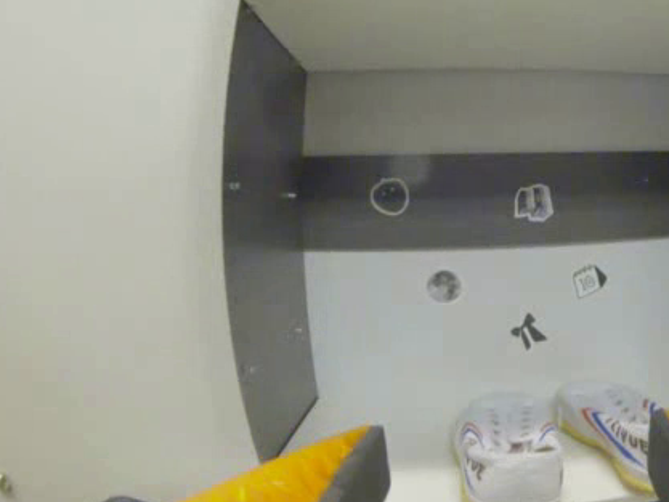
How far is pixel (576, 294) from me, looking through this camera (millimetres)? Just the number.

609

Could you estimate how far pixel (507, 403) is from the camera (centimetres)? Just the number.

54.5

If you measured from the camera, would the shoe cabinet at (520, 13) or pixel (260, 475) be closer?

pixel (260, 475)

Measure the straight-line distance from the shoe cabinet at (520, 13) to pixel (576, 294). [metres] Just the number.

0.404

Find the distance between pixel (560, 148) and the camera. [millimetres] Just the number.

601

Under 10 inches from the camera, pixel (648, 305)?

No

